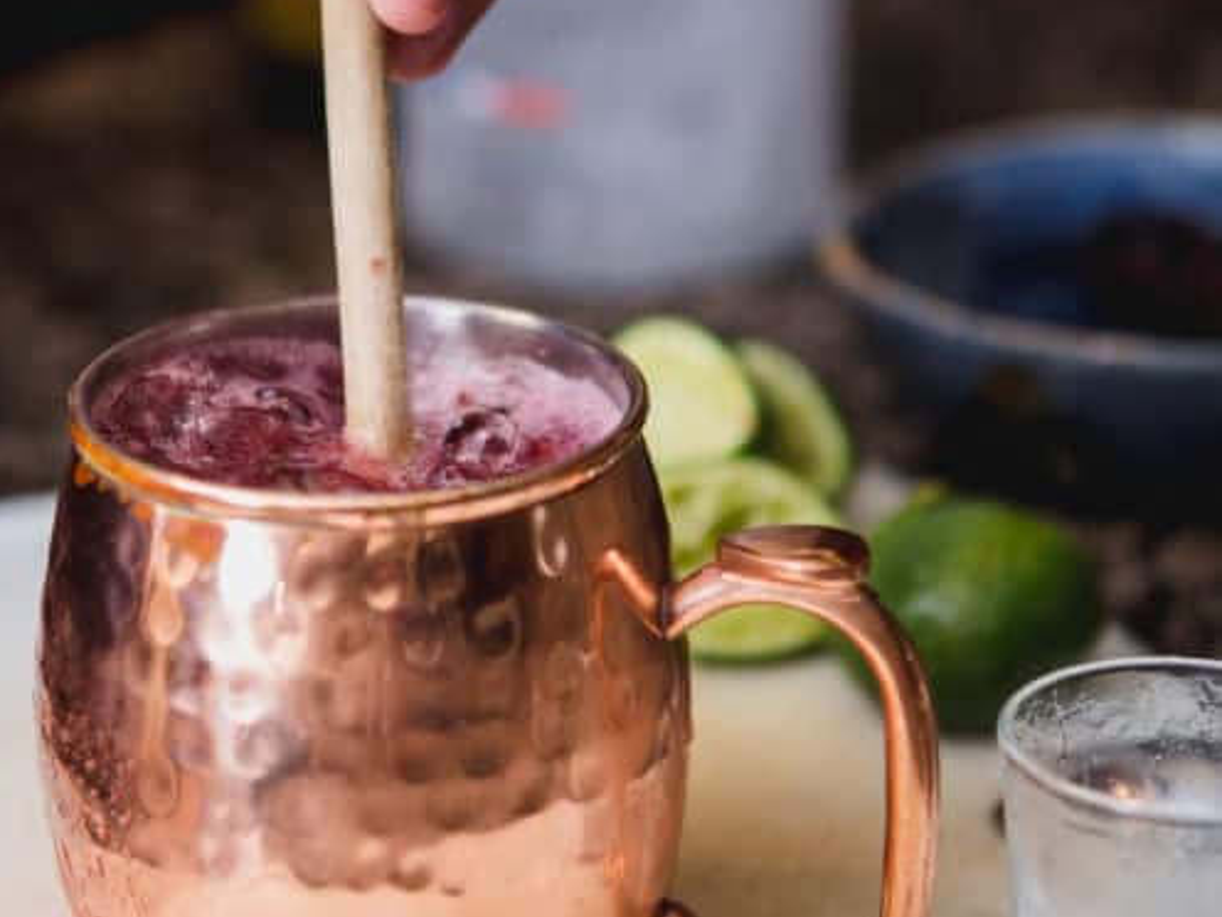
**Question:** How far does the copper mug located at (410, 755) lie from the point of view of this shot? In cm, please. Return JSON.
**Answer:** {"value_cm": 55.5}

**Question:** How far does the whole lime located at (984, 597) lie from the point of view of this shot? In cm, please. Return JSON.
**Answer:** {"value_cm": 68.8}

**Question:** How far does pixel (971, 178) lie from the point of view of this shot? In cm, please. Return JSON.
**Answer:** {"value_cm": 91.8}

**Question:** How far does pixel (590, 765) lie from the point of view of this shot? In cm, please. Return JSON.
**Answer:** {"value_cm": 56.8}

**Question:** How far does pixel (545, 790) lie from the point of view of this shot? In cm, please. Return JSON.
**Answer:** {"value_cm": 56.3}

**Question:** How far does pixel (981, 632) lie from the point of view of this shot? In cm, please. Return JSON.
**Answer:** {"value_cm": 68.6}

